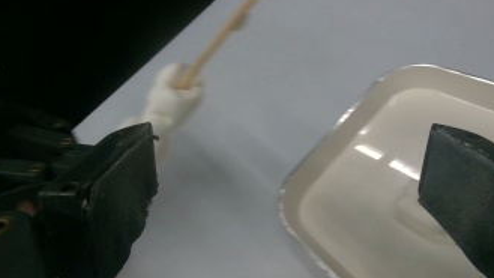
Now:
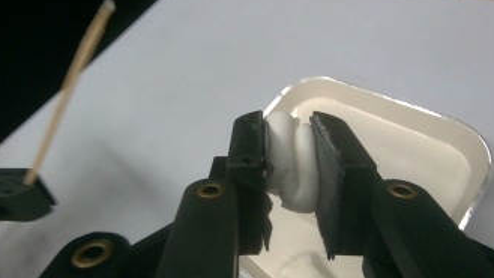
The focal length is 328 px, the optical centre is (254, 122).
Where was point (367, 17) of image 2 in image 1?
out of view
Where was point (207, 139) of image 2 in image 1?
[286, 127]
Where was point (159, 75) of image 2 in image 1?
[233, 60]
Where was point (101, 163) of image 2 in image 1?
[174, 146]
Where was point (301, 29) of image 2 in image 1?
[393, 12]
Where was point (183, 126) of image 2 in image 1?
[260, 113]
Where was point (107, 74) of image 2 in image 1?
[179, 58]
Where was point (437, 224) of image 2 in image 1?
on the gripper
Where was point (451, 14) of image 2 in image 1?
out of view
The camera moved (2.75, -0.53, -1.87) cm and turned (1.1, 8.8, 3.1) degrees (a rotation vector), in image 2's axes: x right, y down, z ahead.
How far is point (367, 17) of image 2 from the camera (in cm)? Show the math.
In image 1: out of view, so can't triangulate
Depth ~ 31.3 cm
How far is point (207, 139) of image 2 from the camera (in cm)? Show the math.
In image 1: (286, 127)
Lens distortion: small
With the camera's turn undone = (286, 127) rotated by (-1.1, -8.8, -3.1) degrees = (236, 133)
Disparity in x = 236 - 207 = 29 px
Pixels from centre = 236 - 254 = -18 px
Depth = (focal length * move right - pixels from centre * move ahead) / disparity = (328 * 2.75 - (-18) * (-1.87)) / 29 = (902 - 33.66) / 29 = 868.34 / 29 = 29.9 cm
